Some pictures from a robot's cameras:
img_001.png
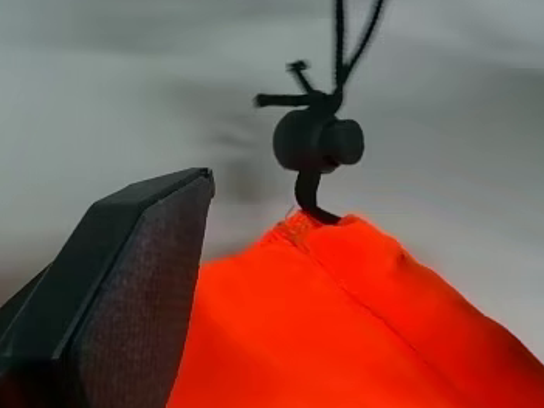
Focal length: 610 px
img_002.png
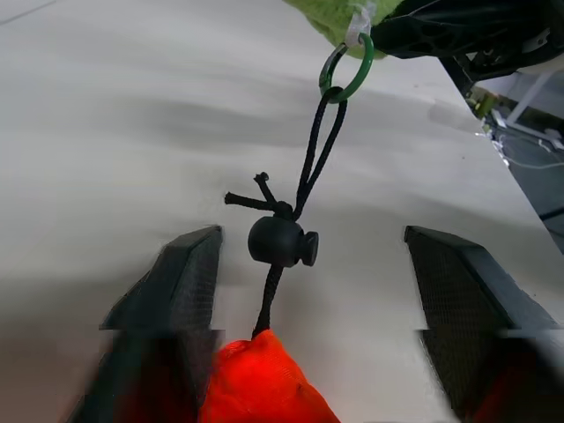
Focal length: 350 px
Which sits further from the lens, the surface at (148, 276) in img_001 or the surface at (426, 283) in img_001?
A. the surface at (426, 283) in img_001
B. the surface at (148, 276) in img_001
A
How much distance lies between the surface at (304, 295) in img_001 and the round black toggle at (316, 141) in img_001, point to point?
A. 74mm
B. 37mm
B
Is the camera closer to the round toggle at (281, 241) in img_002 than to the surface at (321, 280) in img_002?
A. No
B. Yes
B
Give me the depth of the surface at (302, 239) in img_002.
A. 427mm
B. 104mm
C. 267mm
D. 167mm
B
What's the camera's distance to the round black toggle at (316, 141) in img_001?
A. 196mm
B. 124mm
B
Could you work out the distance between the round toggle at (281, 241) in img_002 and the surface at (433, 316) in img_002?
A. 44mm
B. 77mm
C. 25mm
A
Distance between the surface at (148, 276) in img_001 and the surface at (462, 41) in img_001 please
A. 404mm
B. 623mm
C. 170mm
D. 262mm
C
